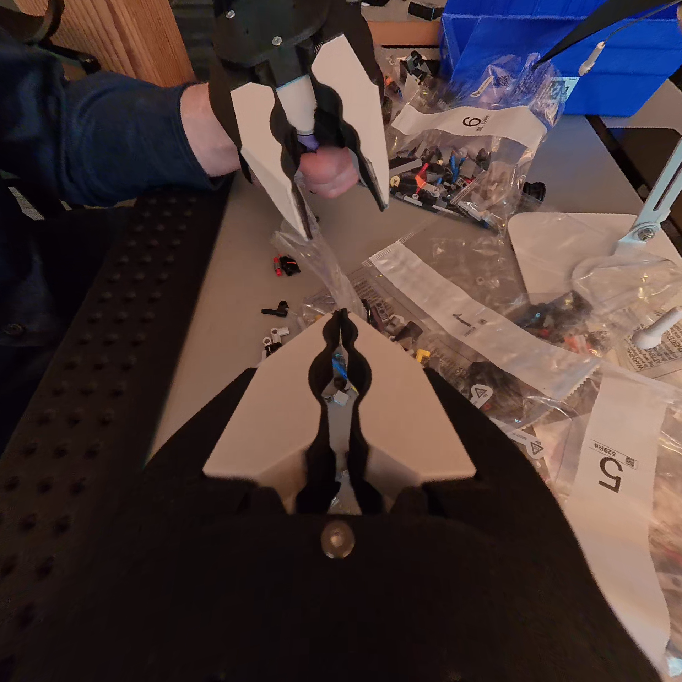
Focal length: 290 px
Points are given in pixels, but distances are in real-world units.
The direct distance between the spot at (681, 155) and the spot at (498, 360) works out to 22.5 centimetres.
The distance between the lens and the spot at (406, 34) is 52.6 centimetres.
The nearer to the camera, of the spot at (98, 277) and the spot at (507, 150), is the spot at (98, 277).
